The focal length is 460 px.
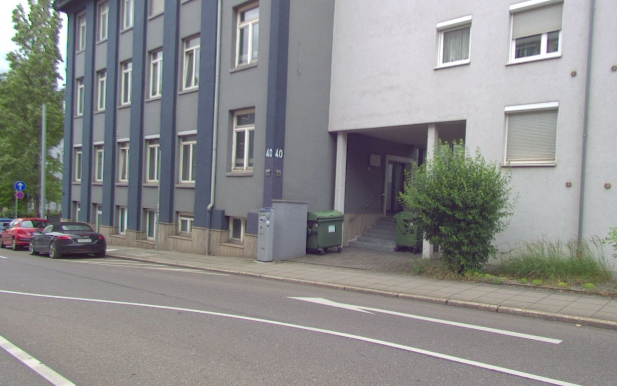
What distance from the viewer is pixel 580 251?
31.1ft

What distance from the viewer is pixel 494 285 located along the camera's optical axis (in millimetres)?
9435

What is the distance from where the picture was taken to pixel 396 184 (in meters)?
20.6

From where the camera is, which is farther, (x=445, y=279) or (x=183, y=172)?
(x=183, y=172)

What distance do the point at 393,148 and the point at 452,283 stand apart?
11.0 metres

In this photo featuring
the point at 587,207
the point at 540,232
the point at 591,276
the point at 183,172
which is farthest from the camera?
the point at 183,172

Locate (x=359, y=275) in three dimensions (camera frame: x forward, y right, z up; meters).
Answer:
(11.48, 1.30, -2.03)

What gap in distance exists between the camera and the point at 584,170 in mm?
10733

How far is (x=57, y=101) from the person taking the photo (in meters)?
38.8

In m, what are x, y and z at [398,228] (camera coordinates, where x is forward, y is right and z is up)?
(16.26, 3.25, -1.25)

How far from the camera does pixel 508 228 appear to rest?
12.1 metres

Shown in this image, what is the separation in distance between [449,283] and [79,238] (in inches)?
545

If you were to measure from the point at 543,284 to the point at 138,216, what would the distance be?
1813 cm

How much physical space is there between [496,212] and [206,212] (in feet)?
36.5

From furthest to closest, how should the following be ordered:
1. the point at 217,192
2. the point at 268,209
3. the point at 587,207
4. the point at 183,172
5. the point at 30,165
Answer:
1. the point at 30,165
2. the point at 183,172
3. the point at 217,192
4. the point at 268,209
5. the point at 587,207

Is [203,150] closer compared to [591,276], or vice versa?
[591,276]

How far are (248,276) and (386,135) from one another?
8.84 meters

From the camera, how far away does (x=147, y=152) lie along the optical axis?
22008 mm

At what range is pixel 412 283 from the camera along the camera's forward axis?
10.1m

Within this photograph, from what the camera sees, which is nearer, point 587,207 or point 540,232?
point 587,207

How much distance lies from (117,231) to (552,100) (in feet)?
68.5

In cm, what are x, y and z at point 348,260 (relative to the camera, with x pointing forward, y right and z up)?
(1420, 125, -206)

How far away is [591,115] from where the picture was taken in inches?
424
